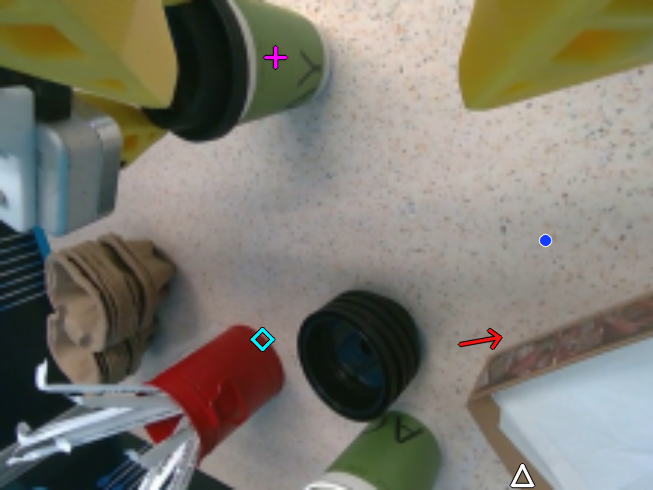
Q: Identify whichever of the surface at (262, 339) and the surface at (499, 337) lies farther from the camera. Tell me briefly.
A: I think the surface at (262, 339).
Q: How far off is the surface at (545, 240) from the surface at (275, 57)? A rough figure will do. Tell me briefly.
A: I'd say 8 inches.
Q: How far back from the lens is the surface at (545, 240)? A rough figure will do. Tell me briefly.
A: It's about 10 inches away.
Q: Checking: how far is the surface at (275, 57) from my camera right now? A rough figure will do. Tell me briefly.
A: Roughly 9 inches.
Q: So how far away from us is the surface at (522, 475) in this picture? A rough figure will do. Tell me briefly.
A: Roughly 11 inches.
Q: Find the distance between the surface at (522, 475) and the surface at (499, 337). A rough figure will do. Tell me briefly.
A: I'd say 3 inches.
